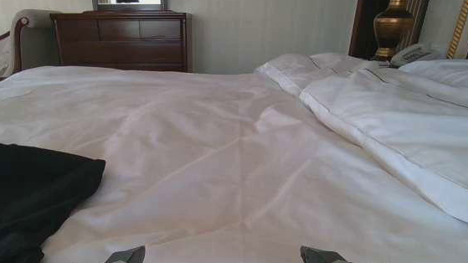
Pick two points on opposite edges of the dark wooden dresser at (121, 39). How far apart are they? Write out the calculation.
Physical span: about 116.5 cm
Edges: (56, 39), (190, 41)
Span in pixels = sqrt((190 - 56)^2 + (41 - 39)^2) = 134 px
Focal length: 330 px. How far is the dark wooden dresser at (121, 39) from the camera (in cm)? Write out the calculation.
Depth = focal length * physical span / span in pixels = 330 * 116.5 / 134 = 286.9 cm
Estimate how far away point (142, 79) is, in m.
1.196
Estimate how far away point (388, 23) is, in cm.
191.8
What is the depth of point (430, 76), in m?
1.245
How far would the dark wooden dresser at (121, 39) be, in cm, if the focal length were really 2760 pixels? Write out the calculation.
Depth = focal length * physical span / span in pixels = 2760 * 116.5 / 134 = 2399.6 cm
